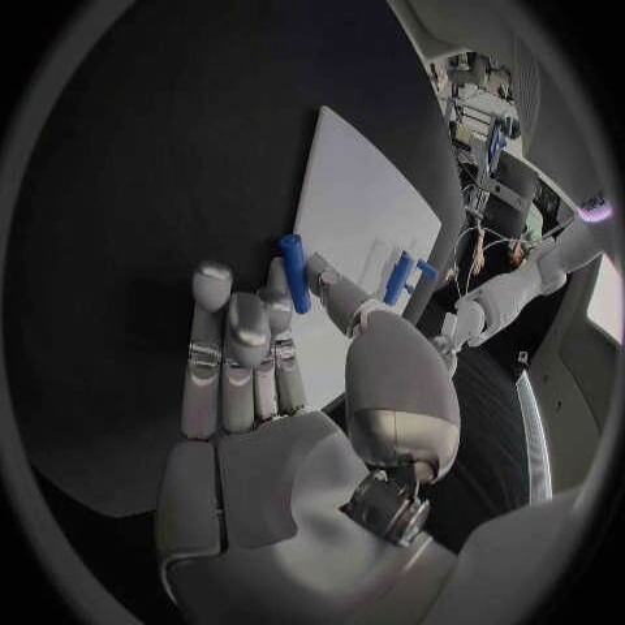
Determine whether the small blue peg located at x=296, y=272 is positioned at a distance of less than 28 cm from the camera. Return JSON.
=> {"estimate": true}
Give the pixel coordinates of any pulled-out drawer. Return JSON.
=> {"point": null}
